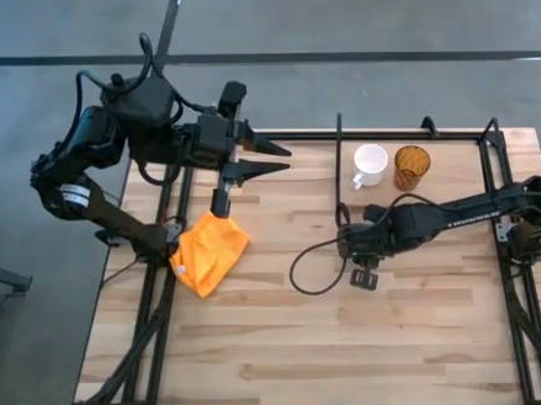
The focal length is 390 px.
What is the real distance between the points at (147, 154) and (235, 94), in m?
0.140
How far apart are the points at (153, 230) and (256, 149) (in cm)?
47.9
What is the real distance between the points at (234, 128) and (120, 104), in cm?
14.9
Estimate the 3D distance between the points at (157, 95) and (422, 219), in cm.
45.6
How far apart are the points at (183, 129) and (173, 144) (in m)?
0.023
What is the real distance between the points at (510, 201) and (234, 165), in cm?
44.5
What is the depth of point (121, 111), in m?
0.431
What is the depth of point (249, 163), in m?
0.530
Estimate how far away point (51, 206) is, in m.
0.646
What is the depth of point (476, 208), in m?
0.661
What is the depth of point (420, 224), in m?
0.678
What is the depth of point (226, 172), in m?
0.518
